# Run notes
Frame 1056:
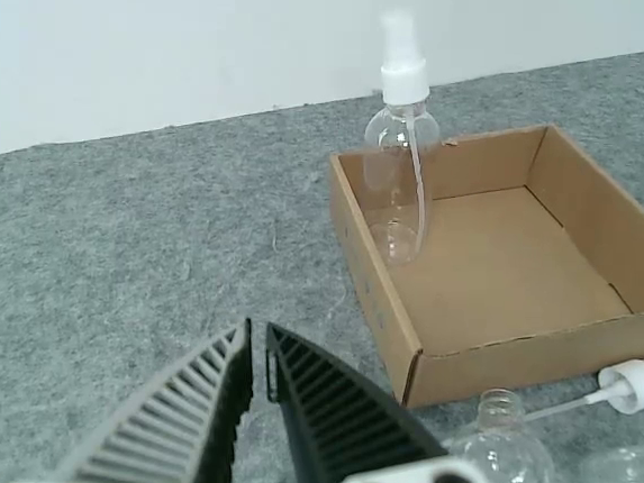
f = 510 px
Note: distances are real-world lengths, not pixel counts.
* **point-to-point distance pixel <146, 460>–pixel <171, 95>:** 561 mm
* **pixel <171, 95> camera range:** 583 mm
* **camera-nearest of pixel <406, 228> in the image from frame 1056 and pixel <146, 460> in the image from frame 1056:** pixel <146, 460> in the image from frame 1056
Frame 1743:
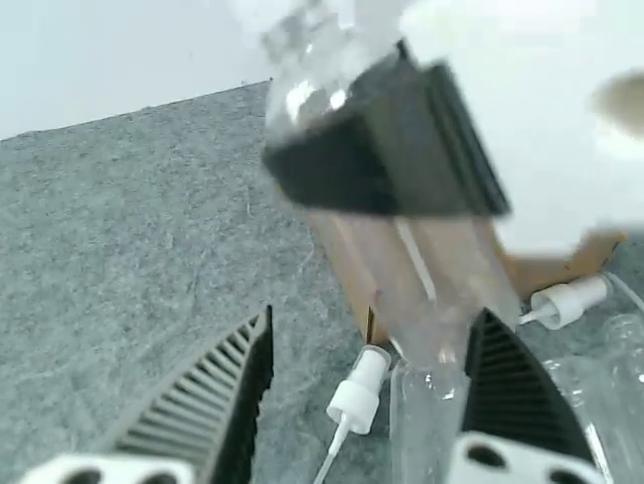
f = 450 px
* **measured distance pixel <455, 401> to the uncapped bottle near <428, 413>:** 15 mm
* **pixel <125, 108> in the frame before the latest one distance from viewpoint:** 580 mm
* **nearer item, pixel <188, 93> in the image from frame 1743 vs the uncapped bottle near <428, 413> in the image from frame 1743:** the uncapped bottle near <428, 413> in the image from frame 1743
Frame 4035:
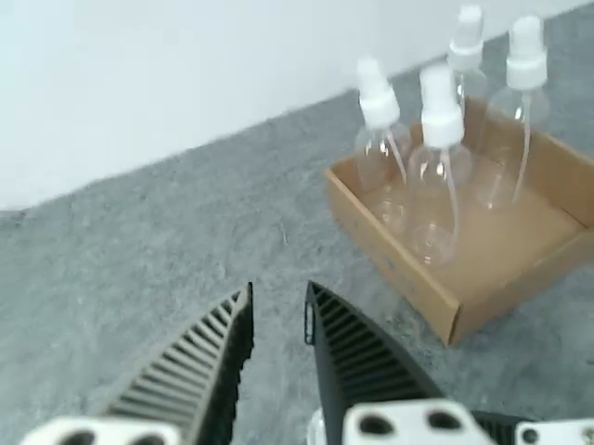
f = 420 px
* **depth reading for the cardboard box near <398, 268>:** 268 mm
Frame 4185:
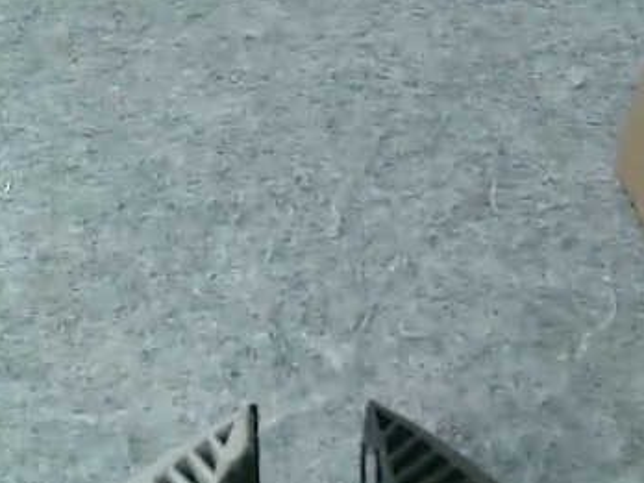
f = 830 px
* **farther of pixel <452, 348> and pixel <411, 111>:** pixel <411, 111>
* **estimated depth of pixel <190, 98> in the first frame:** 590 mm
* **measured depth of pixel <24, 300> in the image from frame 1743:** 282 mm
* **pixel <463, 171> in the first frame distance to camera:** 410 mm
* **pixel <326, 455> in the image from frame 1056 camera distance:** 86 mm
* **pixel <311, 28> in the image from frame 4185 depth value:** 365 mm
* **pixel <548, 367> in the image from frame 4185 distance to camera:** 261 mm
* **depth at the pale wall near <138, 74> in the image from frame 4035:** 388 mm
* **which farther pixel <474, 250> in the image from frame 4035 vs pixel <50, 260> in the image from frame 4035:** pixel <50, 260> in the image from frame 4035
